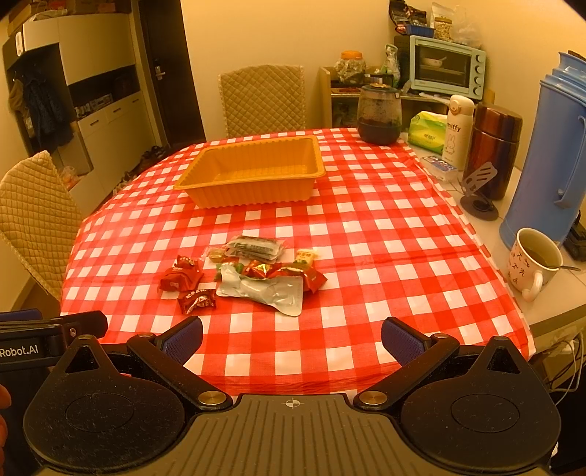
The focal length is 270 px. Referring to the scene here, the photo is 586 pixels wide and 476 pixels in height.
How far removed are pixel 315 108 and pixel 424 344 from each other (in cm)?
162.5

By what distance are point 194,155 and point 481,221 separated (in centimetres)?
77.1

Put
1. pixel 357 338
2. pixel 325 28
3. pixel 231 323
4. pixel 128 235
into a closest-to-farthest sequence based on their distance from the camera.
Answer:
pixel 357 338 → pixel 231 323 → pixel 128 235 → pixel 325 28

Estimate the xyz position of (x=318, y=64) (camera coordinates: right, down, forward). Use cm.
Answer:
(14.0, -98.0, 131.9)

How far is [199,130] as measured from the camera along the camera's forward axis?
307.2 centimetres

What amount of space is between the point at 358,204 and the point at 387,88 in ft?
1.251

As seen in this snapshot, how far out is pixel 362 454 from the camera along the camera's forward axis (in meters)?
0.038

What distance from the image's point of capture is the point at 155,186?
0.634 m

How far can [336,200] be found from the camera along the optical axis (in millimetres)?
496

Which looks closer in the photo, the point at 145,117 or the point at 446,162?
the point at 446,162

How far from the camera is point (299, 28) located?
1.188m

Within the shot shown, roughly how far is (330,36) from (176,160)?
114.3cm

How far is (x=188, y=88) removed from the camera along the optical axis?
8.960 feet

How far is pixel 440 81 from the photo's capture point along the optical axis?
3.542 ft

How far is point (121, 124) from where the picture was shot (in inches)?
89.80

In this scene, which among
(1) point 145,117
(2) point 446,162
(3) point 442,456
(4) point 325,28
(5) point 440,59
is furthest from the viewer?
(1) point 145,117

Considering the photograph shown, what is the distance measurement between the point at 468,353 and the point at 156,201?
0.623 m

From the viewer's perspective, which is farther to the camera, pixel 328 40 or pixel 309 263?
pixel 328 40

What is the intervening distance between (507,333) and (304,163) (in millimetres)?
525

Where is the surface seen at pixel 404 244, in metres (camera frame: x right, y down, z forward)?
(0.169, 0.008, 0.394)

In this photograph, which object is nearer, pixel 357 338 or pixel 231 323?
pixel 357 338

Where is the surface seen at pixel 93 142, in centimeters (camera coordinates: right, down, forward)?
(-179.9, -89.3, 188.9)

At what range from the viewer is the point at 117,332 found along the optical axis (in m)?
0.305
